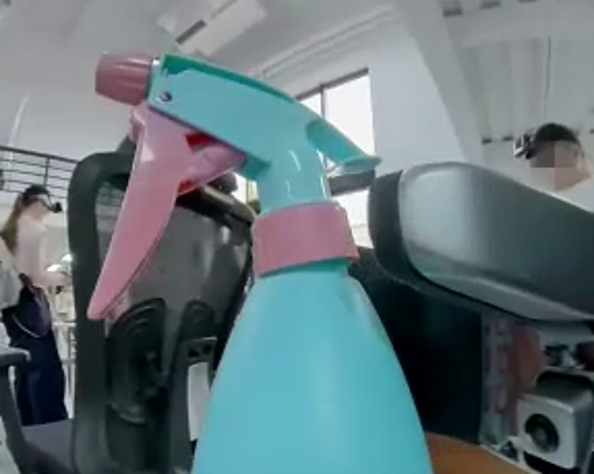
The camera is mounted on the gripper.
Of the point at x=241, y=228 and the point at x=410, y=141, which sits deeper in the scene?
[a] the point at x=241, y=228
[b] the point at x=410, y=141
b

If I'm looking through this camera, how far away is the point at x=114, y=390?
[a] 30.5 cm
[b] 18.6 cm
[c] 81.8 cm
[d] 50.0 cm
d

I'm checking: the point at x=276, y=460 further than 2.7 cm from the camera?
[a] Yes
[b] No
a

Not the pixel distance, the real one: how far is the point at x=410, y=141 from the point at x=487, y=189?
[a] 419.6 cm
[b] 273.4 cm
a

What's the distance from my viewpoint to the point at x=472, y=431?
[a] 18.2 cm
[b] 5.1 cm
[c] 11.9 cm
[d] 7.8 cm
c

Please tell me the depth of the point at x=487, y=189 as seen from the camera.
[a] 27.1 cm
[b] 12.9 cm
[c] 6.1 cm
[d] 57.1 cm
c

What depth would a depth sensor at the camera report for the point at x=497, y=408?
[a] 11.7 cm
[b] 7.5 cm
a

